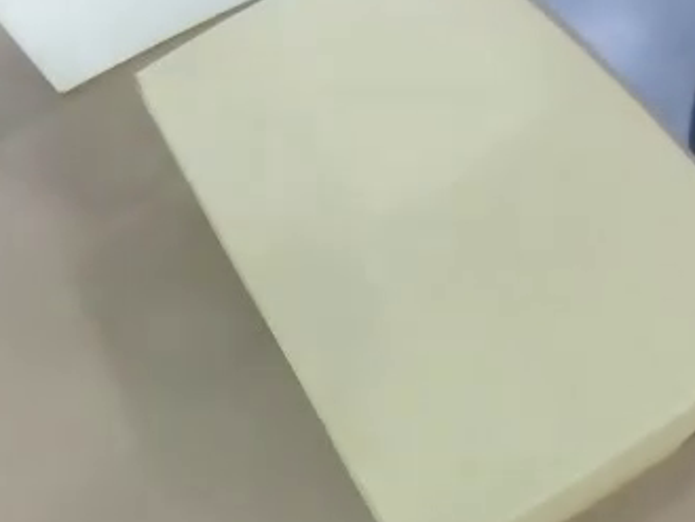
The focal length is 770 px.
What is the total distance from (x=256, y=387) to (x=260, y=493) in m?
0.068

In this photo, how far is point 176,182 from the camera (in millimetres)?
569

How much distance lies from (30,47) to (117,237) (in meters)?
0.193

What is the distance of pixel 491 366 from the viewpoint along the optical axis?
0.324m

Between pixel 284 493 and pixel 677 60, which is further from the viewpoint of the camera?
pixel 677 60

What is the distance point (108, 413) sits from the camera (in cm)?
48.1

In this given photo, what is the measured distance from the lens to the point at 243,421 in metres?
0.462

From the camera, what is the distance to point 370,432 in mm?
320

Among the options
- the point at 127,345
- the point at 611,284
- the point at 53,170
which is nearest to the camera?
the point at 611,284

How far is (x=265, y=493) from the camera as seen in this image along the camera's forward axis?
1.427 feet

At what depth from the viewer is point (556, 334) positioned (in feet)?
1.067

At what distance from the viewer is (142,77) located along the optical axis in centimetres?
45.3

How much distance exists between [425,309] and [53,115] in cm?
44.5

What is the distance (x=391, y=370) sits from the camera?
33.2cm

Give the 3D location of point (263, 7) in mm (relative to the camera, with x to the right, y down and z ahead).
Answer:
(-50, -159, 461)

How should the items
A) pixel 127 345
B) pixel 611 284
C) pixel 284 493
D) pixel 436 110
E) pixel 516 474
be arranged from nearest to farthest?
pixel 516 474, pixel 611 284, pixel 436 110, pixel 284 493, pixel 127 345

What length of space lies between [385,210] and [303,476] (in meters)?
0.169

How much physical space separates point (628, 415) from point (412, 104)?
0.194 m

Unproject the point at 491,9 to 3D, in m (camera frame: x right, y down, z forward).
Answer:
(0.084, -0.147, 0.426)

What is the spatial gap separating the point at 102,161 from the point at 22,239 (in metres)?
0.090

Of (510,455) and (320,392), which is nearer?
(510,455)

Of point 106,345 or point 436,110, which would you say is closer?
point 436,110

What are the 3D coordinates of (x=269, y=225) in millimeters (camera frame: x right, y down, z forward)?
(-39, -18, 383)
